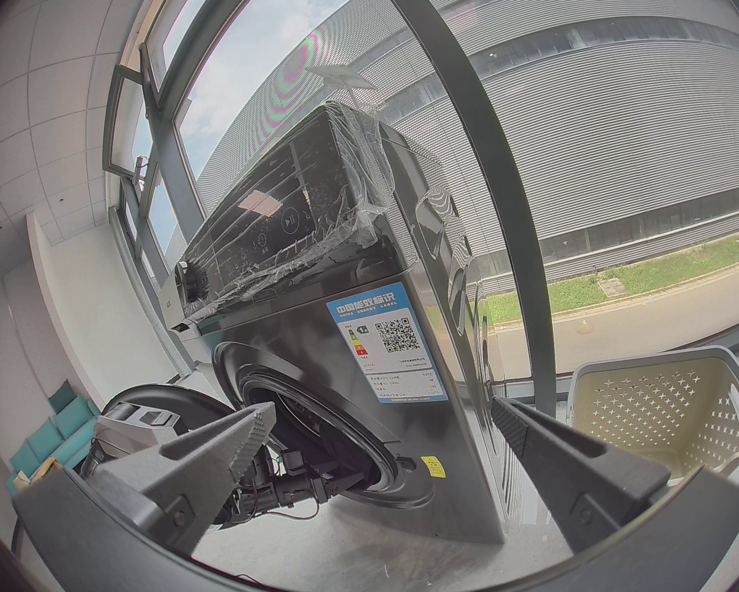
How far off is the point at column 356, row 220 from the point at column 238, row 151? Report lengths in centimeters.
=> 119.3 centimeters.
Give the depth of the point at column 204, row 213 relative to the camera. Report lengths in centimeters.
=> 122.1 centimeters.
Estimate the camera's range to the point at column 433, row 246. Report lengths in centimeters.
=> 20.0 centimeters.
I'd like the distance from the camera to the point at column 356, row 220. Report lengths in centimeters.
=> 13.1 centimeters.
